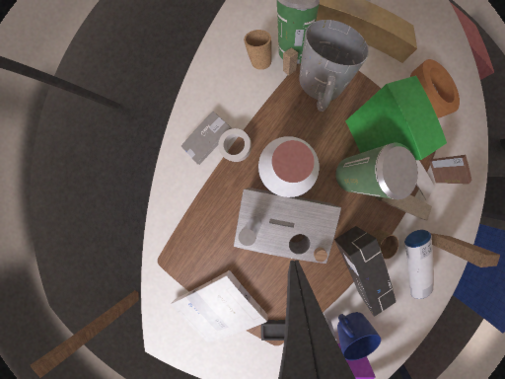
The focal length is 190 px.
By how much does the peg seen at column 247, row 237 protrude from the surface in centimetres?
6.4
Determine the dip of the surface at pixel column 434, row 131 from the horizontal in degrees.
0
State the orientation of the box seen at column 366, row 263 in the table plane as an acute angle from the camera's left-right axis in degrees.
59
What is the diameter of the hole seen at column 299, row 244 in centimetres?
2.8
